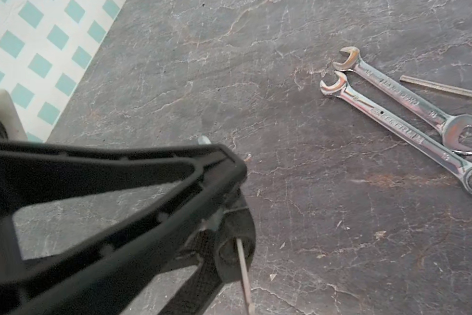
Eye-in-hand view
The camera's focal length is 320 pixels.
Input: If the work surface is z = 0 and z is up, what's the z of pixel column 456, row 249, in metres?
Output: roughly 0.000 m
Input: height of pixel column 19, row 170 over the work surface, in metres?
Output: roughly 0.208 m
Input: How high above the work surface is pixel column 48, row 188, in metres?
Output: roughly 0.200 m
